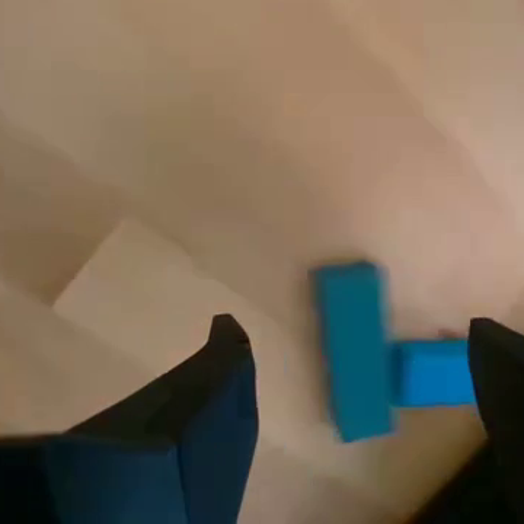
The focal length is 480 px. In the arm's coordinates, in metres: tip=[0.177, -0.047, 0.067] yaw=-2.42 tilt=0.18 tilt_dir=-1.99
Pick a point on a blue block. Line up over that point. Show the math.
Blue block: pixel (348, 284)
Spot straight below the gripper: (324, 254)
Offset right in the picture ≈ 0.008 m
Offset up in the picture ≈ -0.009 m
Picture right, in the arm's axes = (cos(yaw), sin(yaw)) = (cos(-2.42), sin(-2.42)) = (-0.751, -0.661)
Picture up, in the arm's axes = (-sin(yaw), cos(yaw)) = (0.661, -0.751)
Move = offset right × picture right + offset up × picture up = 0.008 × (-0.751, -0.661) + (-0.009) × (0.661, -0.751) = (-0.012, 0.001) m
Goal = tip + move = (0.177, -0.047) + (-0.012, 0.001) = (0.165, -0.046) m
Distance to move = √((-0.012)² + 0.001²) = 0.012 m
Lined up before moving (within 0.02 m)? 0.012 < 0.02, so yes
